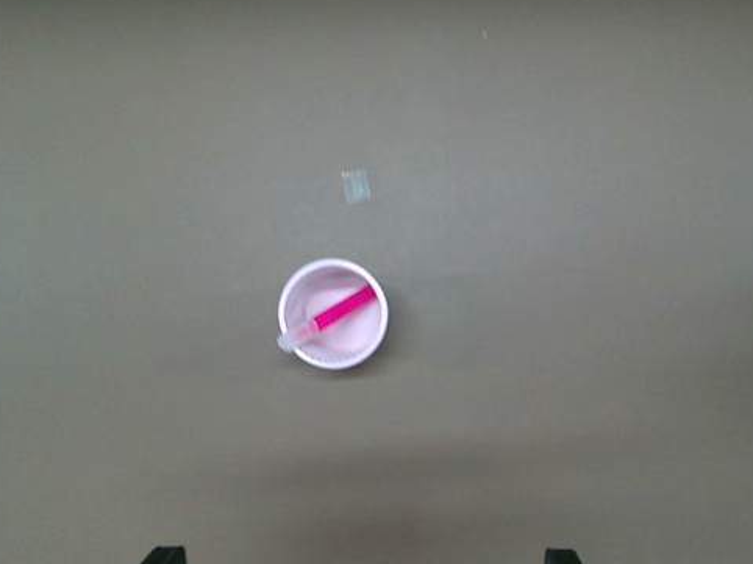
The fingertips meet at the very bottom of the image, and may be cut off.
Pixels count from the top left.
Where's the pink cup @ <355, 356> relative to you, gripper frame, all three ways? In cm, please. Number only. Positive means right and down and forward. -3.5, -0.8, 37.5
